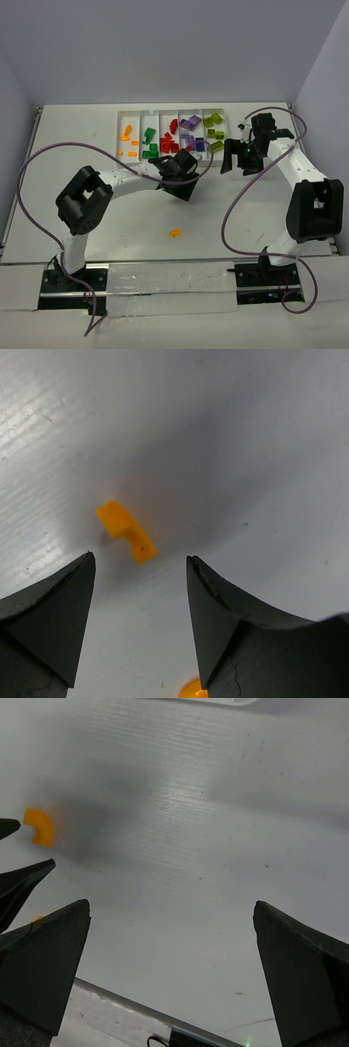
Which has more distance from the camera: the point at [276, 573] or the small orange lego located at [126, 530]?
the point at [276, 573]
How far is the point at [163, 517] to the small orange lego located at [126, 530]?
Roughly 0.9 in.
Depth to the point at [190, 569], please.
The depth is 5.3 in.
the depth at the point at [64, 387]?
Roughly 4.9 in from the viewpoint.
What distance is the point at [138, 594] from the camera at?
That's 6.9 in.
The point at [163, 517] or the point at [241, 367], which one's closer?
The closer one is the point at [241, 367].
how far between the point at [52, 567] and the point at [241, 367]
Best guess: 5.7 in.
